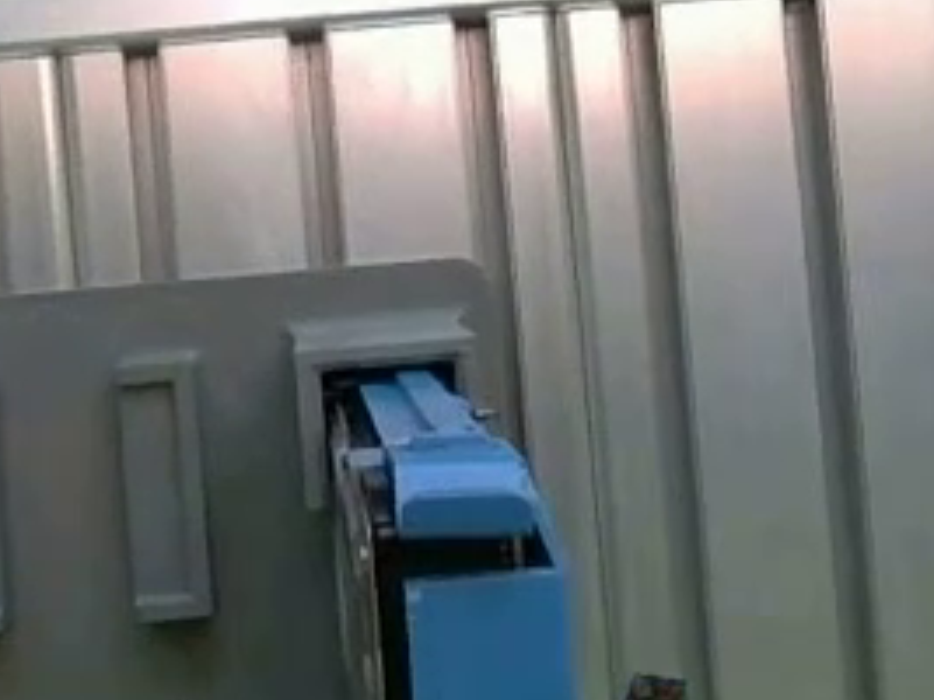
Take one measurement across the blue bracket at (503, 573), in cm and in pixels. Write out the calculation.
Physical size ≈ 2.0 cm
Opposite edges: (403, 588), (562, 565)
Size in pixels = √((562 − 403)² + (588 − 565)²) = 161 px
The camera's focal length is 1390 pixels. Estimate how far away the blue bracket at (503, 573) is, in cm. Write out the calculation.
Depth = focal length × physical size ÷ size in pixels = 1390 × 2.0 ÷ 161 = 17.3 cm
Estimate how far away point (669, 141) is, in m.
0.332
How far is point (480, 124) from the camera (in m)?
0.334
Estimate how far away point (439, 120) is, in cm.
33.1
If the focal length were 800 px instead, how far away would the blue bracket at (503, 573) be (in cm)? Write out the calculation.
Depth = focal length × physical size ÷ size in pixels = 800 × 2.0 ÷ 161 = 9.9 cm
